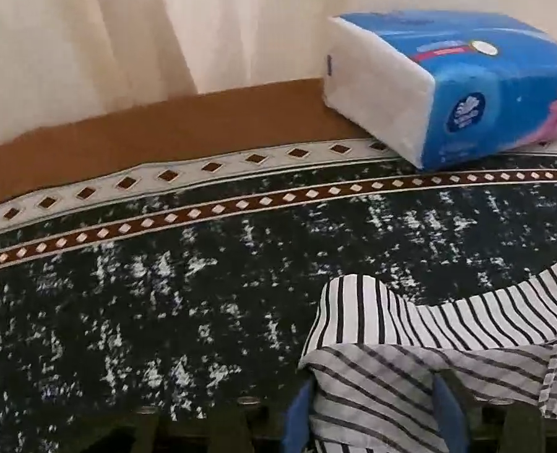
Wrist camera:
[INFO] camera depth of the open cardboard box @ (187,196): Not found
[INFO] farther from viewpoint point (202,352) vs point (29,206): Point (29,206)
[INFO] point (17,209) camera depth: 0.21 m
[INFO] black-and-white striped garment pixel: (490,347)
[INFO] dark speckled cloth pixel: (112,322)
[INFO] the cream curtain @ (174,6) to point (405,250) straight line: 0.17 m
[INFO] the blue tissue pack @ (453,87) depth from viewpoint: 0.19 m
